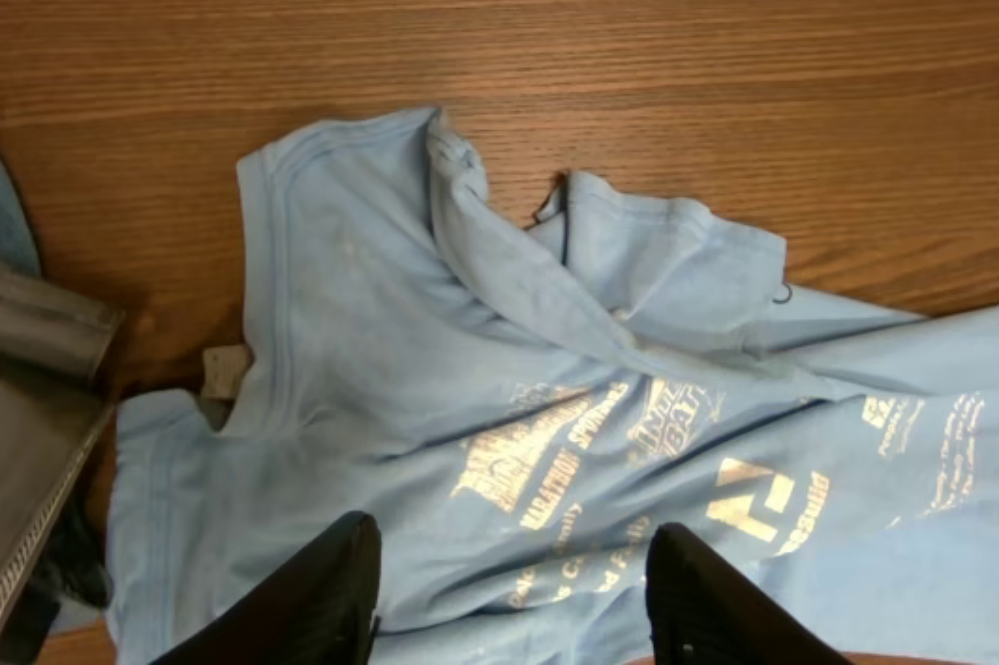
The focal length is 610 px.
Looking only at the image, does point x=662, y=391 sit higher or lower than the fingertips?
higher

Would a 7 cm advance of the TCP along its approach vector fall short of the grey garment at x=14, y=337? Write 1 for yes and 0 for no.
1

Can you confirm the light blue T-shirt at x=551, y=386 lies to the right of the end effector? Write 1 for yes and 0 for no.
1

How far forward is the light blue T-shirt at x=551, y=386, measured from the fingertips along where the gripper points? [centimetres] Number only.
21.2

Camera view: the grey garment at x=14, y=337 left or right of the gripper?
left

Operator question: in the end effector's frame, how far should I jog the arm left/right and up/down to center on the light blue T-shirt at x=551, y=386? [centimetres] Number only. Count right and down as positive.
1.8, 10.1

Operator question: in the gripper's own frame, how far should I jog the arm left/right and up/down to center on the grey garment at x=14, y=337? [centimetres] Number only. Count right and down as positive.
-18.7, 2.9

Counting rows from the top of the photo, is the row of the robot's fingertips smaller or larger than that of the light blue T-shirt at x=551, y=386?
larger

